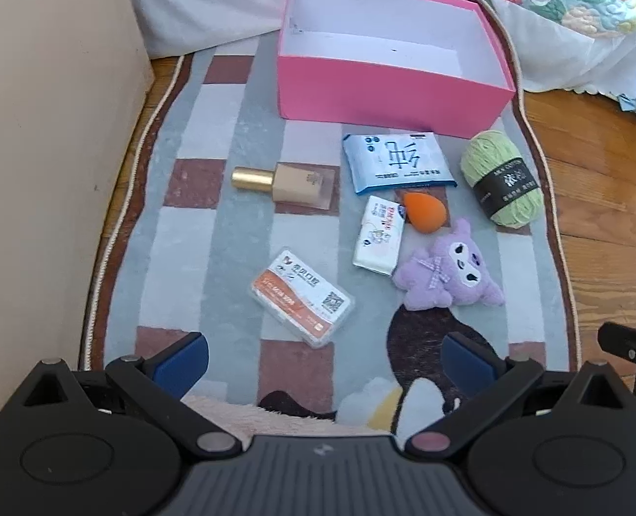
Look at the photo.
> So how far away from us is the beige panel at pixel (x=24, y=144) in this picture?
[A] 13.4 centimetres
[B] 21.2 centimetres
[B] 21.2 centimetres
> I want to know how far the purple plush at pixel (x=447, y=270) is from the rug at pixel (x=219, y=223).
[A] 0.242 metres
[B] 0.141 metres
[A] 0.242 metres
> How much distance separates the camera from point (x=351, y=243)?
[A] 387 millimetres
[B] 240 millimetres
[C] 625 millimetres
[A] 387 millimetres
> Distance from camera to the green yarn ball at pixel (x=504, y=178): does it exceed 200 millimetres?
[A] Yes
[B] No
[A] Yes
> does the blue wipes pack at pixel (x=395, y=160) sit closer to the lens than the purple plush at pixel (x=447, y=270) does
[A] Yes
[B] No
[B] No
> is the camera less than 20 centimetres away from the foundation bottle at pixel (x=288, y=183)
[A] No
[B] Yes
[A] No
